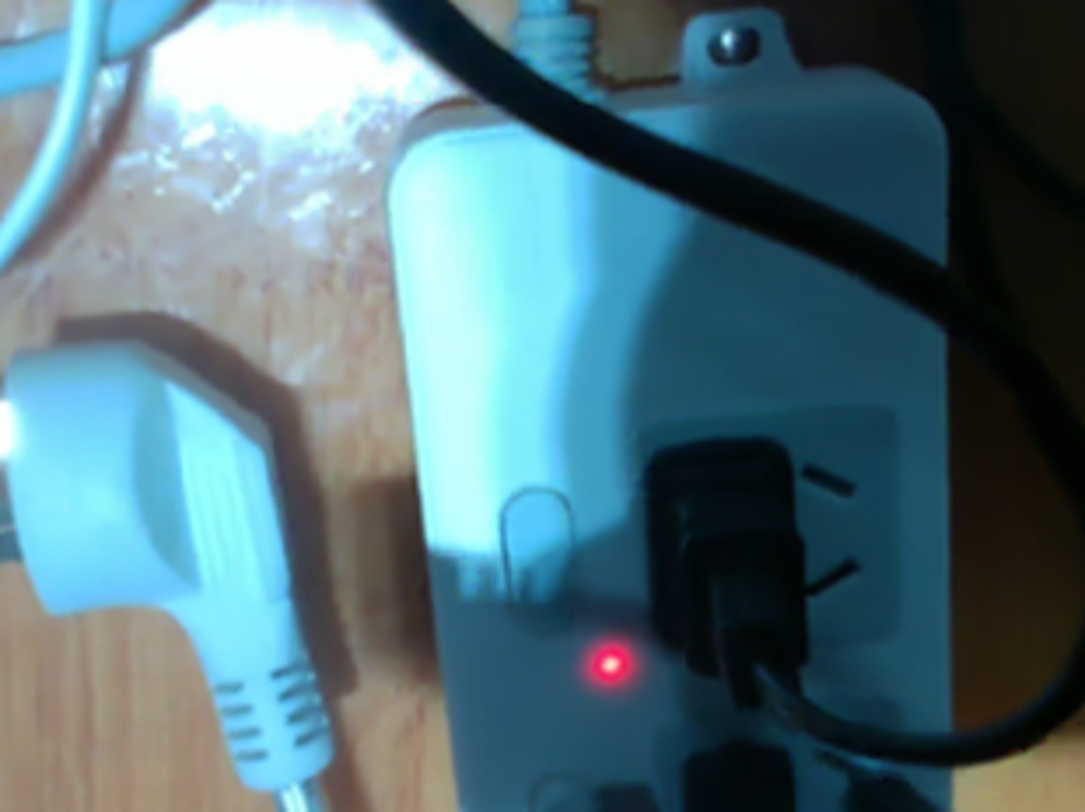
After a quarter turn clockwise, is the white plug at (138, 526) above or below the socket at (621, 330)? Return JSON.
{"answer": "above"}

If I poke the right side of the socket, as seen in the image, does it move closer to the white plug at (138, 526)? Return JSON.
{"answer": "yes"}

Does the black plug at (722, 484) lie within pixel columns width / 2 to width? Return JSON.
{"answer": "yes"}

